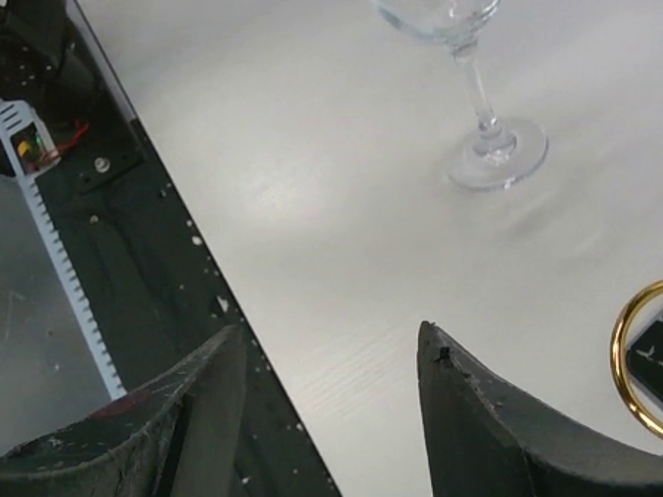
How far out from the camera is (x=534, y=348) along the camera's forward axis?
436mm

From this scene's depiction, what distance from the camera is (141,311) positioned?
0.495 metres

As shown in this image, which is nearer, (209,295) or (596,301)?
(596,301)

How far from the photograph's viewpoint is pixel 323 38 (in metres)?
0.548

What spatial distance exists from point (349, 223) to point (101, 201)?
232mm

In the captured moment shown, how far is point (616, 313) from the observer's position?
0.433 meters

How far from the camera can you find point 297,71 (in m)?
0.543

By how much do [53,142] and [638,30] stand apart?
0.545m

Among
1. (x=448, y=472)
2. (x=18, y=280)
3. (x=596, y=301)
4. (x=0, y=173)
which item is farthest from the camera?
(x=0, y=173)

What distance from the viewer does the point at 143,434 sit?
0.080 meters

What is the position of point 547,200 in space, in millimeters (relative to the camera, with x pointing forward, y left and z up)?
(467, -177, 40)

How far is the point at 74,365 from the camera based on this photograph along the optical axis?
19.34 inches

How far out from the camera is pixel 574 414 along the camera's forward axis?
418mm

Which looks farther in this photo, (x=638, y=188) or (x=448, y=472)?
(x=638, y=188)

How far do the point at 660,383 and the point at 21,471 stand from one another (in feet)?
1.430

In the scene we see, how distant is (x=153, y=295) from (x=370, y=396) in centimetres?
20.5

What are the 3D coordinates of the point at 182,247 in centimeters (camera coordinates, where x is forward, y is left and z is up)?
(50.8, 13.1, 0.1)
